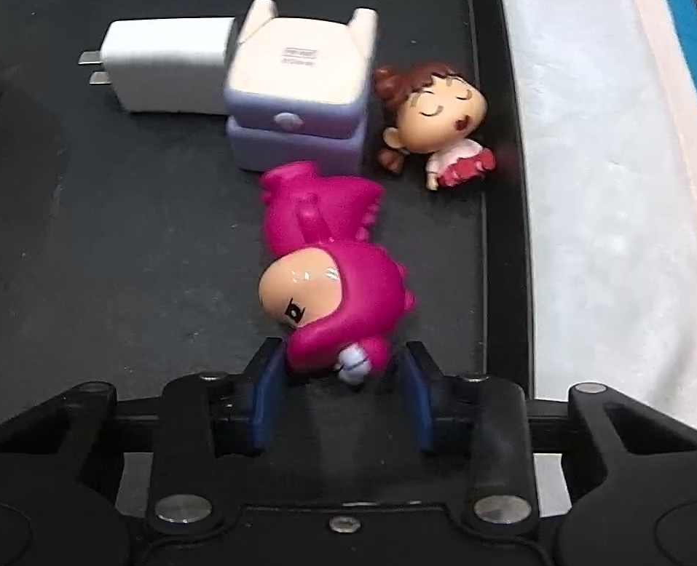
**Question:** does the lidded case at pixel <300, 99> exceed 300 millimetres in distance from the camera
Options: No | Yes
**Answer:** No

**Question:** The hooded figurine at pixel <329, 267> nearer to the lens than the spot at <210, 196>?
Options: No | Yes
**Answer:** Yes

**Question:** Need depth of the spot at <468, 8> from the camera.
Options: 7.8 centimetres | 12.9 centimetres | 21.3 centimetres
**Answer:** 21.3 centimetres

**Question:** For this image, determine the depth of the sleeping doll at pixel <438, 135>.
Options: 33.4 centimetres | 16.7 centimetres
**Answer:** 16.7 centimetres

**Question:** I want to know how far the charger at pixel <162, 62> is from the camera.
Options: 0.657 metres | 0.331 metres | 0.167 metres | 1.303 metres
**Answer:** 0.167 metres

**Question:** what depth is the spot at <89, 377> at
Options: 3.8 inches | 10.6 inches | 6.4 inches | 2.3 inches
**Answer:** 6.4 inches

